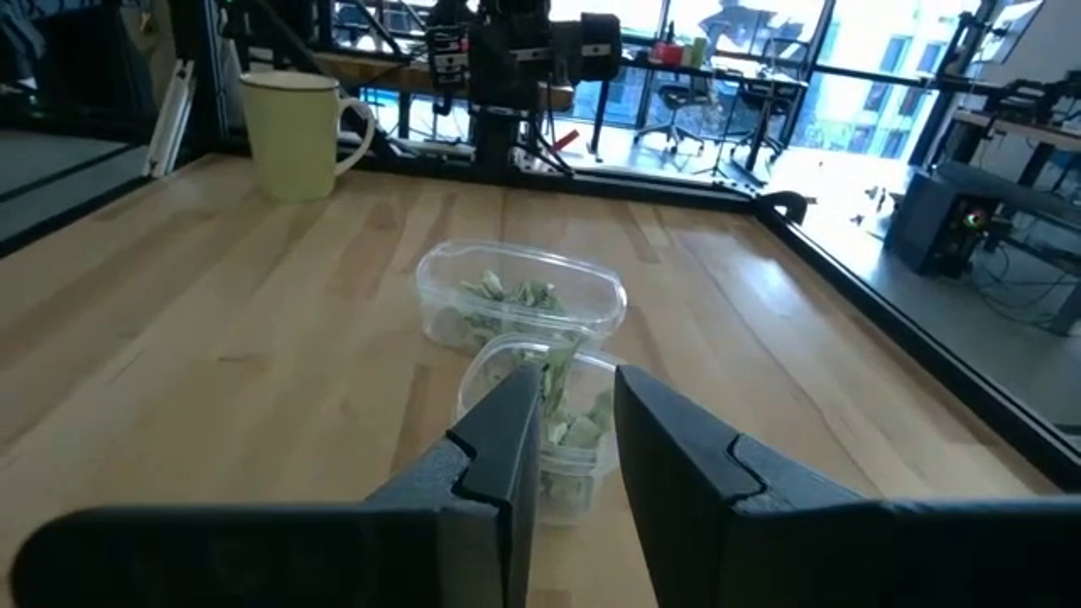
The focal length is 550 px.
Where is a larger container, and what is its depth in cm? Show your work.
Pixel: (467, 320)
Edges: (419, 296), (625, 296)
Apparent size = 625 - 419 = 206 px
Physical size: about 14.1 cm
Depth = focal length * physical size / apparent size = 550 * 14.1 / 206 = 37.6 cm
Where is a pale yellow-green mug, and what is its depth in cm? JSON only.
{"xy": [294, 107], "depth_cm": 53.1}
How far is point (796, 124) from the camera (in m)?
4.27
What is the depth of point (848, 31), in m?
4.06
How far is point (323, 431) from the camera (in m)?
0.30
